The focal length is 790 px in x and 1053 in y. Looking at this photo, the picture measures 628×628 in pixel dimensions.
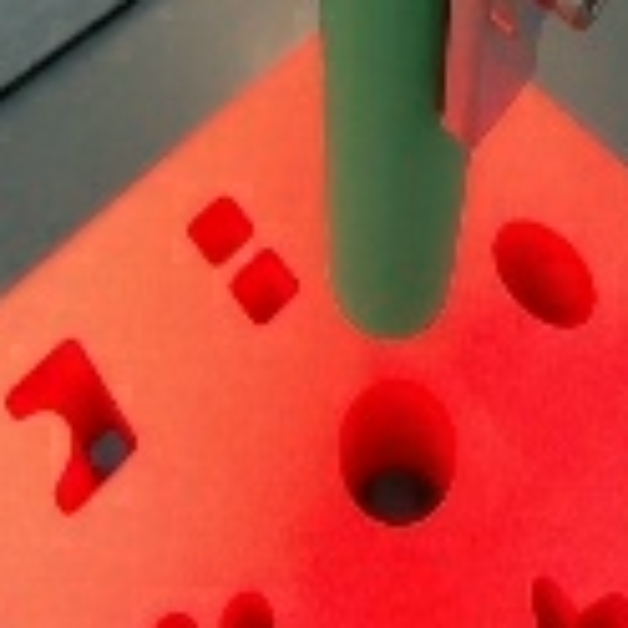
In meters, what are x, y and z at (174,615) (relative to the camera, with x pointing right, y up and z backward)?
(-0.038, -0.061, -0.227)

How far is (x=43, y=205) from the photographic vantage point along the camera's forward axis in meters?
0.350

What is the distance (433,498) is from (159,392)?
95 mm

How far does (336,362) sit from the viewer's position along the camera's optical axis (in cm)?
25.3

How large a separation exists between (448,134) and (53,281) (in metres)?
0.173

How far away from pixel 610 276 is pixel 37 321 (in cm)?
18.9

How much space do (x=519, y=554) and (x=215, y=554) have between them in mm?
85

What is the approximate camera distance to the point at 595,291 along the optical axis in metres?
0.256

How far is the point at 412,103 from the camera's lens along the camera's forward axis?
136 millimetres

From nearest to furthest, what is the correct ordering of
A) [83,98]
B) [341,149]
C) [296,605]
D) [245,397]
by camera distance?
1. [341,149]
2. [296,605]
3. [245,397]
4. [83,98]

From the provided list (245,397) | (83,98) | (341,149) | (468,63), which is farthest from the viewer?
(83,98)

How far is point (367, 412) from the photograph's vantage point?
0.832ft

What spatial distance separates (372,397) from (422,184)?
10.7 cm

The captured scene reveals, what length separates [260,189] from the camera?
0.283 m

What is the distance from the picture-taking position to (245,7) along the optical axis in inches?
15.39

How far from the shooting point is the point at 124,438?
274 millimetres

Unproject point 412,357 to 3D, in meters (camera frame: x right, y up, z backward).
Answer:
(0.031, -0.010, -0.251)

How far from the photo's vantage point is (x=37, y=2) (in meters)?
0.379

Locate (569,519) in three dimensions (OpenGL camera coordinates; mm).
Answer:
(73, -43, -227)

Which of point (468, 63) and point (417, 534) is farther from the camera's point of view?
point (417, 534)

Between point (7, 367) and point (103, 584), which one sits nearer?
point (103, 584)

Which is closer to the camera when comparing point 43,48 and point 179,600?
point 179,600

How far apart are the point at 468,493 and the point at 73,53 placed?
263mm
